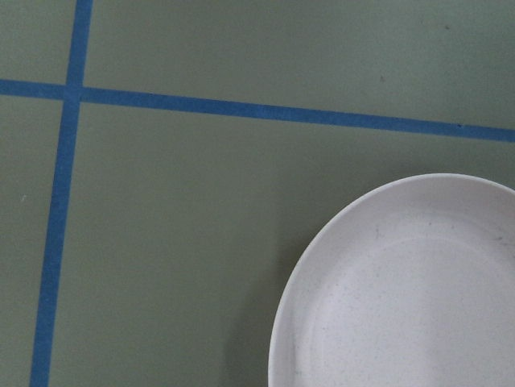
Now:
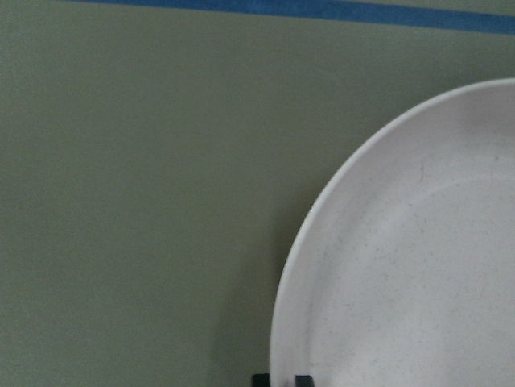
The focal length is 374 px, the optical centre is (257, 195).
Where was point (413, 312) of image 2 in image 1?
[371, 335]
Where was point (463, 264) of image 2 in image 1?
[407, 300]
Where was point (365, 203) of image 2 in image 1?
[337, 255]
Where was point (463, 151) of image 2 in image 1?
[406, 219]
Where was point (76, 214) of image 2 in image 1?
[129, 259]
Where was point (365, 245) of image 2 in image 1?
[337, 285]
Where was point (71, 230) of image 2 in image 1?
[124, 270]
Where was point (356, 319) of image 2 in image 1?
[331, 340]
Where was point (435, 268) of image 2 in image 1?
[387, 303]
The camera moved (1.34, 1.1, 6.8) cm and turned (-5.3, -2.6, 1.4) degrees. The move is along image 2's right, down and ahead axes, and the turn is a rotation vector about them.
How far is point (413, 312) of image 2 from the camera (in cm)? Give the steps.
Same point in image 1: (371, 335)
Lens distortion: small
Without the rotation = (371, 335) rotated by (5.3, 2.6, -1.4) degrees = (389, 296)
Disparity in x = 389 − 413 = -24 px
Pixels from centre = 389 − 257 = 132 px
Depth = (focal length × move right − pixels from centre × move ahead) / disparity = (374 × 1.34 − 132 × 6.8) / (-24) = (501.16 − 897.6) / (-24) = -396.44 / (-24) = 16.5 cm
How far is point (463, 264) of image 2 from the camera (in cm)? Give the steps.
Same point in image 1: (407, 300)
Lens distortion: small
Without the rotation = (407, 300) rotated by (5.3, 2.6, -1.4) degrees = (426, 261)
Disparity in x = 426 − 463 = -37 px
Pixels from centre = 426 − 257 = 169 px
Depth = (focal length × move right − pixels from centre × move ahead) / disparity = (374 × 1.34 − 169 × 6.8) / (-37) = (501.16 − 1149.2) / (-37) = -648.04 / (-37) = 17.5 cm
